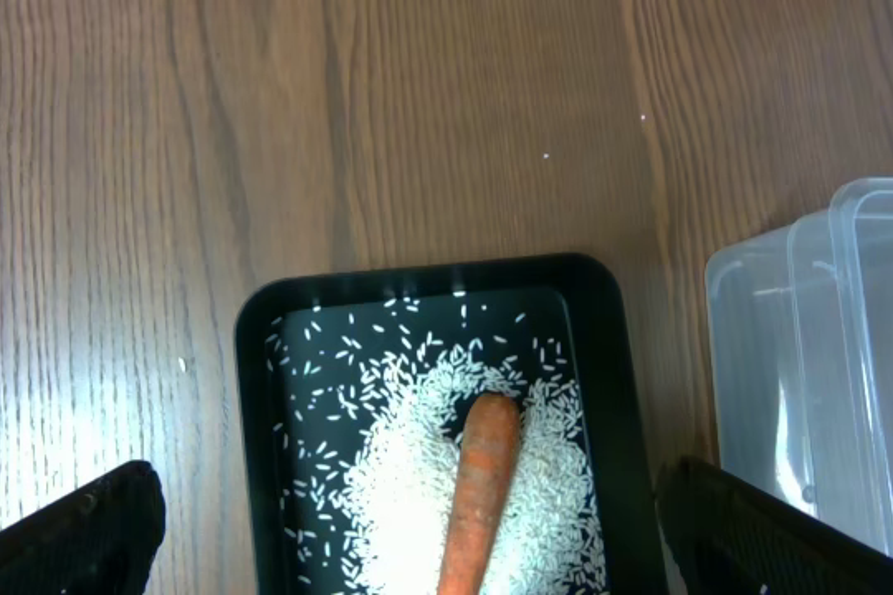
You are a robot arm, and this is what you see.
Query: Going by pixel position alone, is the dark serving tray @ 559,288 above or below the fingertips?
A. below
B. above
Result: B
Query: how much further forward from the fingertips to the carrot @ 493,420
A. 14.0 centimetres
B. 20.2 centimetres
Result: A
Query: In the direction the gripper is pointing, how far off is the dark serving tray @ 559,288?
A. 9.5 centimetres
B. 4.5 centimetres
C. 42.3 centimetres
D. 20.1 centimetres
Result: D
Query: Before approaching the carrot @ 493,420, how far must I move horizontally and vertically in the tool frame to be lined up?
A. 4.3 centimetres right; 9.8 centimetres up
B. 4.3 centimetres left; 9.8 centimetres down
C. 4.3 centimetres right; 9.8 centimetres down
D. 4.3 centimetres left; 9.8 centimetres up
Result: C
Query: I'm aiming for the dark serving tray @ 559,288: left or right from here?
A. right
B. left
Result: A
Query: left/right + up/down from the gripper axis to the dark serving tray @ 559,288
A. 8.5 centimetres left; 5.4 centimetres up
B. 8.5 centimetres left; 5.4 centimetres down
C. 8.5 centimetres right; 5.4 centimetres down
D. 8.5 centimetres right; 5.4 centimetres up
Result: C
